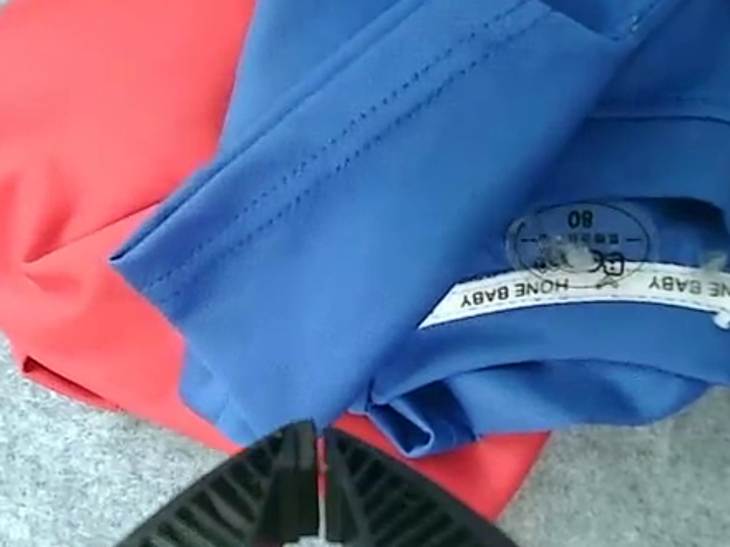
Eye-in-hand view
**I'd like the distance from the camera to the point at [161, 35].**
Somewhere near 19.1 centimetres.

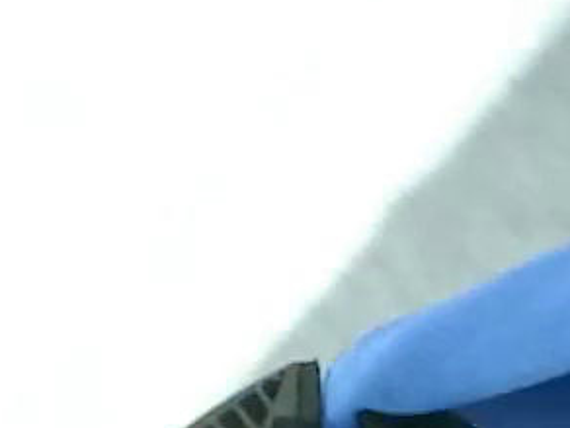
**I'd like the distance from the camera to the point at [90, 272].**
Somewhere near 57.2 centimetres.

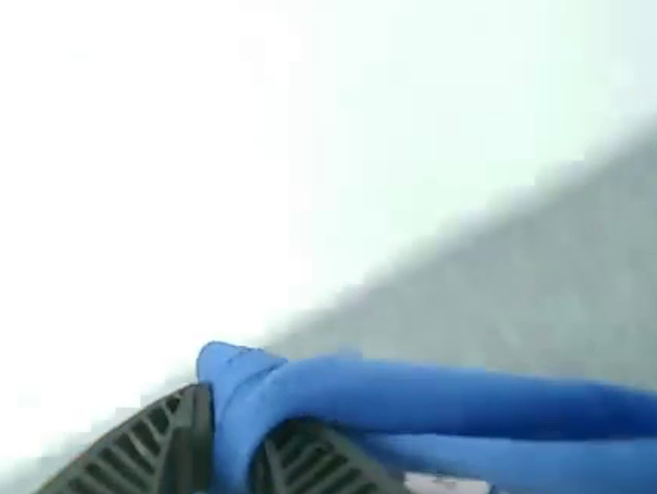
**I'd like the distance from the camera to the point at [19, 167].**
Somewhere near 42.2 centimetres.

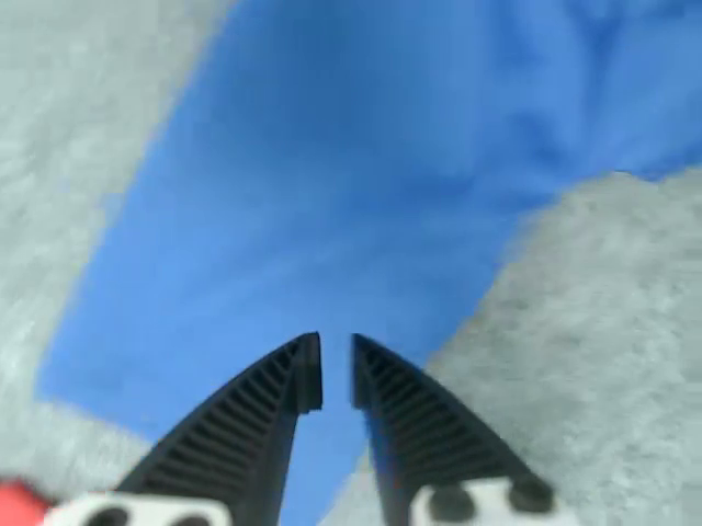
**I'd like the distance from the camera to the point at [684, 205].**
Somewhere near 19.7 centimetres.

